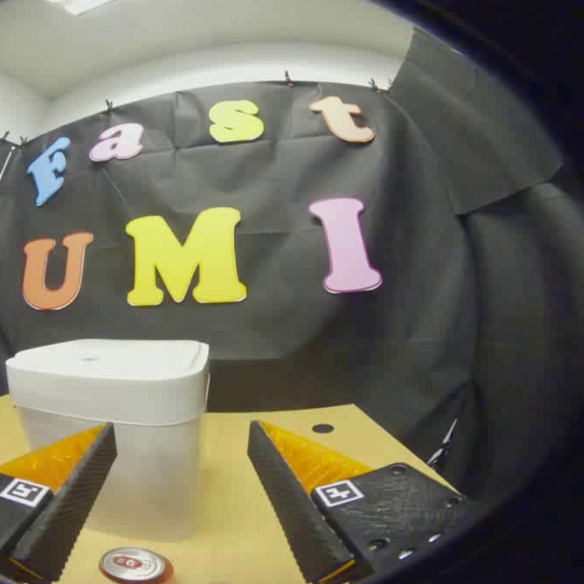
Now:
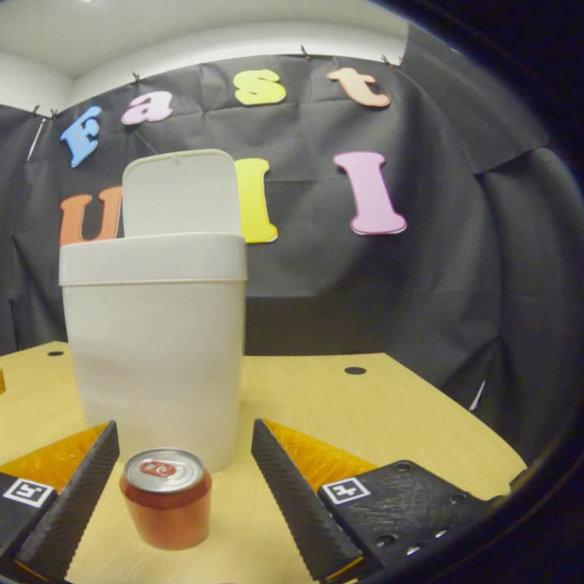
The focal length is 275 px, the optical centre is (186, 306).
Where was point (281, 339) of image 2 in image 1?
[246, 400]
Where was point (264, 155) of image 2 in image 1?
[236, 203]
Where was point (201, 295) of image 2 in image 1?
[156, 437]
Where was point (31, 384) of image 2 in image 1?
[1, 447]
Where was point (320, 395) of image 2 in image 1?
hidden
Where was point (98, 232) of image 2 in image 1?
[61, 283]
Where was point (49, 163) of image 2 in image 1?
[15, 199]
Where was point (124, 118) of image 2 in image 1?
[92, 153]
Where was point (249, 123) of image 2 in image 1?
[223, 164]
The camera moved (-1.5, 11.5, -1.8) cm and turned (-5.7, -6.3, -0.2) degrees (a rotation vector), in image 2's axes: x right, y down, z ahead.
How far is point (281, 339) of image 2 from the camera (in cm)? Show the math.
Same point in image 1: (246, 400)
Lens distortion: too large to triangulate
Estimated depth ≈ 73.4 cm
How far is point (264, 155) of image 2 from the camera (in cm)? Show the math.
Same point in image 1: (236, 203)
Lens distortion: too large to triangulate
Estimated depth ≈ 70.8 cm
